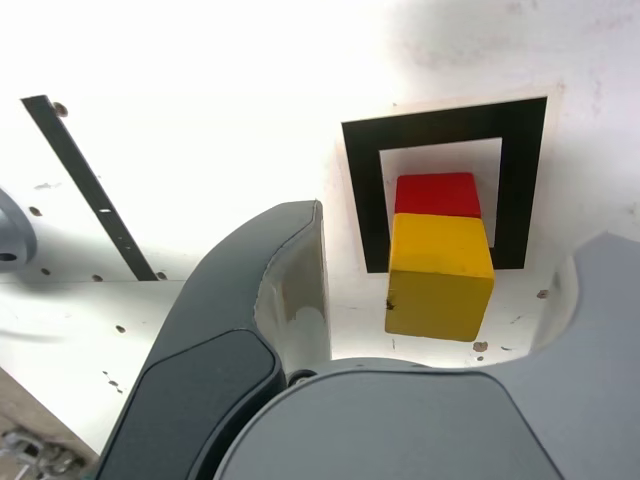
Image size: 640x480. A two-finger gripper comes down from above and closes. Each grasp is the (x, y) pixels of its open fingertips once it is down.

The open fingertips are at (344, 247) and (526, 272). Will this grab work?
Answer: Yes

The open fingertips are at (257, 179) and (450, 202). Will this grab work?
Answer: No

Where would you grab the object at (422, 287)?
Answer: [[366, 254], [502, 266]]

